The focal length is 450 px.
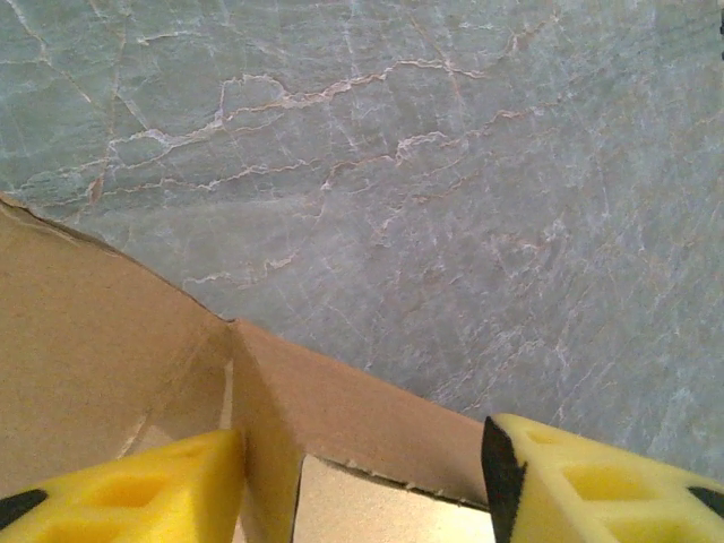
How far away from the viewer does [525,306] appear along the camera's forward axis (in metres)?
0.290

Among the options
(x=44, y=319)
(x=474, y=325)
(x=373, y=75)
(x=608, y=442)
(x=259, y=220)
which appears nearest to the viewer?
(x=44, y=319)

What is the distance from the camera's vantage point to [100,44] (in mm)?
159

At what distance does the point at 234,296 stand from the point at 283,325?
0.083ft

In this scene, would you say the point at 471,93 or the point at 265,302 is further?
the point at 471,93

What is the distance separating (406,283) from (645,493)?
17.6cm

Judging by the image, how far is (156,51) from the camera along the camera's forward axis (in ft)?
0.556

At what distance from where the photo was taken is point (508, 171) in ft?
0.926

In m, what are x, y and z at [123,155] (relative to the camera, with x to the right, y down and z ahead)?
(-0.086, -0.043, 0.163)

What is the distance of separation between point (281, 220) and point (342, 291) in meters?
0.045

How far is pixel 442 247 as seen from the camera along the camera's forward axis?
250 millimetres

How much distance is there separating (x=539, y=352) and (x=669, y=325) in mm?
196

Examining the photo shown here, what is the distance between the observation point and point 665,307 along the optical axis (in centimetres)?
40.1

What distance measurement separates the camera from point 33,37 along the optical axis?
0.487 feet

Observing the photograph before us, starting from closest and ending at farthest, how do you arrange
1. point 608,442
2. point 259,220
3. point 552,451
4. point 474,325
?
point 552,451 → point 259,220 → point 474,325 → point 608,442

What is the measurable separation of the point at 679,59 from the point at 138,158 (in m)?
0.494

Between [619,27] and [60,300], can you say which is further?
[619,27]

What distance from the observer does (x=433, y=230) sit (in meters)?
0.247

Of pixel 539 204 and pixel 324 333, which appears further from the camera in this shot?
pixel 539 204

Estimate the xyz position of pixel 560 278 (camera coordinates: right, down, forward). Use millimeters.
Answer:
(143, 4, 312)

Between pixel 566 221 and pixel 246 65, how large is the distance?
0.240 m

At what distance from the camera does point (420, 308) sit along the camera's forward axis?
0.790 feet

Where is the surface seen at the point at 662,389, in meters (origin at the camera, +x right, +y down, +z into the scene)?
(0.275, 0.105, 0.397)
